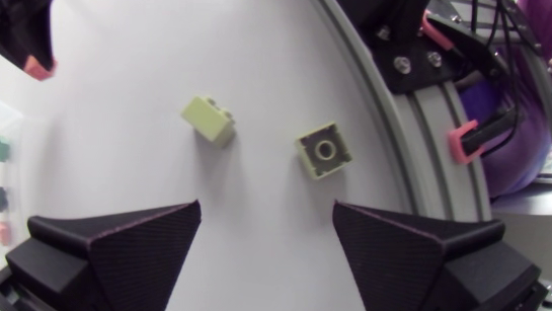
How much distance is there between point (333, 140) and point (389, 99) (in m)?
0.052

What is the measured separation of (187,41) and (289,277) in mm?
230

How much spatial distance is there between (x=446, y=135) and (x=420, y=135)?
0.093 feet

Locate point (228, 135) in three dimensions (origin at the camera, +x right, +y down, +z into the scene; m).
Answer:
(-0.035, -0.015, 0.167)

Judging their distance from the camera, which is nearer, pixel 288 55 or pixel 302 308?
pixel 302 308

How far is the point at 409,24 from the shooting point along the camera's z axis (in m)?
0.131

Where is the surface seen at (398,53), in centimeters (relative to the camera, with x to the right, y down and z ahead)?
(9.4, -7.7, 14.5)

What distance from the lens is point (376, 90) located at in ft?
0.529

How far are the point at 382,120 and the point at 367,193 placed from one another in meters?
0.061

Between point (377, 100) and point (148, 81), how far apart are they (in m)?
0.203

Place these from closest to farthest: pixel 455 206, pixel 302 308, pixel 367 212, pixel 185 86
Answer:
pixel 367 212 < pixel 455 206 < pixel 302 308 < pixel 185 86

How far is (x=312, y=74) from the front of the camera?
0.620 feet

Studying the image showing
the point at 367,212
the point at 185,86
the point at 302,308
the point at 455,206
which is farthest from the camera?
the point at 185,86

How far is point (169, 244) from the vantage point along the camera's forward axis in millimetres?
81

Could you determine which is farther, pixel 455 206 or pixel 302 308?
pixel 302 308

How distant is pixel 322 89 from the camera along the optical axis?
18.7cm

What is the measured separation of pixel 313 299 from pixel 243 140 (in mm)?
145

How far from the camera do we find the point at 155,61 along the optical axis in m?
0.186

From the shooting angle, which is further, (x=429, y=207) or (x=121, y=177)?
(x=121, y=177)

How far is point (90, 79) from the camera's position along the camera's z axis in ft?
0.597

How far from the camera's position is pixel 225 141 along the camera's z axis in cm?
17.0

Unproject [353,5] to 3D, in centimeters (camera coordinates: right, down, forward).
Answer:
(6.1, -11.4, 14.1)

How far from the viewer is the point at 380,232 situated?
0.246 ft
